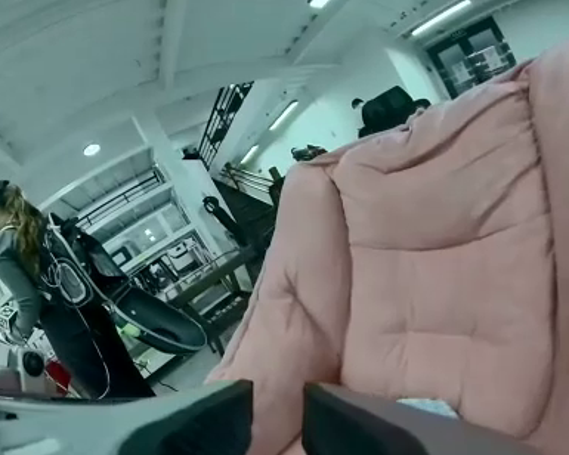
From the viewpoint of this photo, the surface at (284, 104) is 5.119 metres away.
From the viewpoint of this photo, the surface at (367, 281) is 0.407 metres away.
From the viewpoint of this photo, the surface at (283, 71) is 3.551 metres away.
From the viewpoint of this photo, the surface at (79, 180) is 1.566 metres away.
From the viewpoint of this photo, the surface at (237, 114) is 4.980 metres away.
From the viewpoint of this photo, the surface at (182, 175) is 2.442 metres away.
